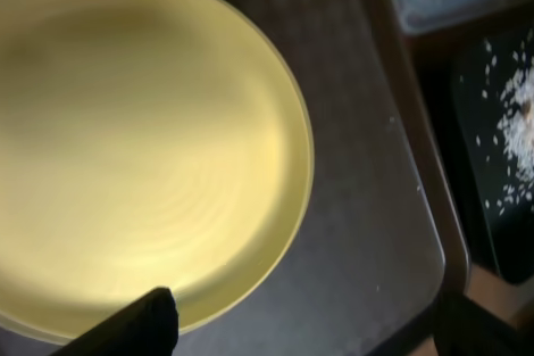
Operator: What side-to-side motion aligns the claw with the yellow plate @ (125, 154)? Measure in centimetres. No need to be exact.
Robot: left by 10
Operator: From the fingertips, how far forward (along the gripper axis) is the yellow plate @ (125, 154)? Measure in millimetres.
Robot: 114
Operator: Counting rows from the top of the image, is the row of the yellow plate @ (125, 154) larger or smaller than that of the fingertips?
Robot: smaller
